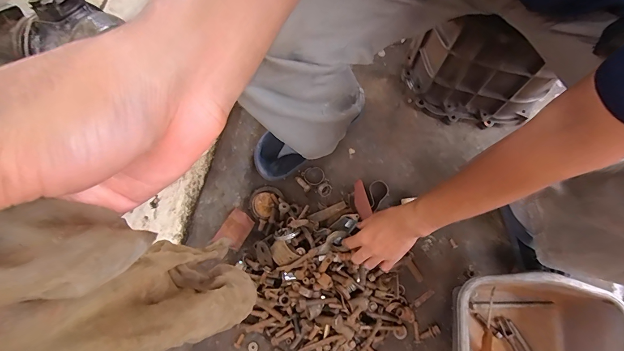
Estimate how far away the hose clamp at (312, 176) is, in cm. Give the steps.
Opposite edges: (301, 174), (324, 174)
Actual size ≈ 4.9 cm
Apparent size = 324 − 301 = 23 px
Focal length ≈ 320 px
Distance = focal length × actual size ÷ apparent size = 320 × 4.9 ÷ 23 = 68.2 cm
